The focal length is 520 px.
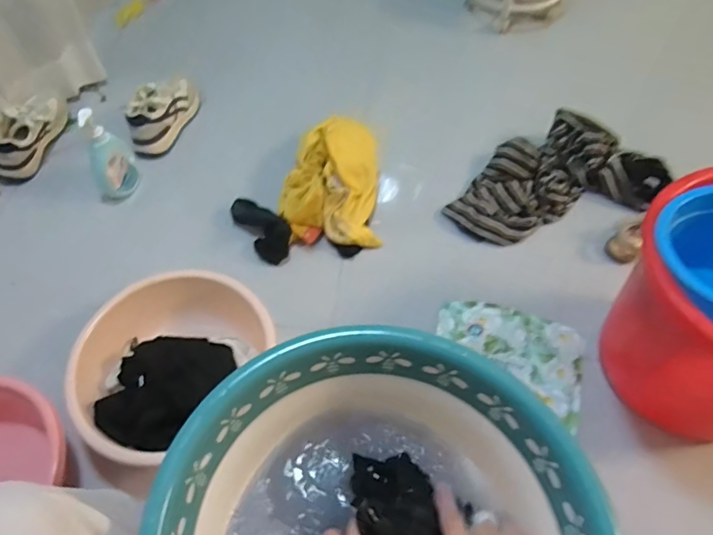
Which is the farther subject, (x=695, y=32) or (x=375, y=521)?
(x=695, y=32)

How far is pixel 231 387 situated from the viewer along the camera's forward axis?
1.578 feet

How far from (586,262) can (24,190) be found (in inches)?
48.62

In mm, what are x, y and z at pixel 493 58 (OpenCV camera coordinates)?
(530, -815, 2055)

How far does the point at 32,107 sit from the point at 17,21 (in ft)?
0.790

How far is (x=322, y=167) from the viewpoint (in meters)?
1.099

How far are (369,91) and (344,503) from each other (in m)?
1.766

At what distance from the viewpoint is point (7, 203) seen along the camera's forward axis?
114.4 cm

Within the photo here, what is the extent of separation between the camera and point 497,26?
1482 millimetres

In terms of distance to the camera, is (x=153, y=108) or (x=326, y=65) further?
(x=326, y=65)

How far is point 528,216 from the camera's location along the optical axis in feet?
3.485

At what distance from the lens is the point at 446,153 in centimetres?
223.6

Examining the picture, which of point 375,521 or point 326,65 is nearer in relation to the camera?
point 375,521

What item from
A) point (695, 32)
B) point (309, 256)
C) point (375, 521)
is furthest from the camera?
point (695, 32)

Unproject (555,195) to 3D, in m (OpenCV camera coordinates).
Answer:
(0.410, -0.149, 1.097)

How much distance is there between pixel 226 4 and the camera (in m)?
1.794

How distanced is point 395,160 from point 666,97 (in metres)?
1.012

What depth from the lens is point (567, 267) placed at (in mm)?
1014

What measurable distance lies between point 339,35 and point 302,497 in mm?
1808

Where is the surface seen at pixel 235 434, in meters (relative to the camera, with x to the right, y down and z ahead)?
(-0.119, 0.163, 0.499)

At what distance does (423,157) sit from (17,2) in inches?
59.99

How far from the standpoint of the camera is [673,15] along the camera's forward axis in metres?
1.839

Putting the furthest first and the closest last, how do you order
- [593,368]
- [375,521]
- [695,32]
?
[695,32]
[593,368]
[375,521]
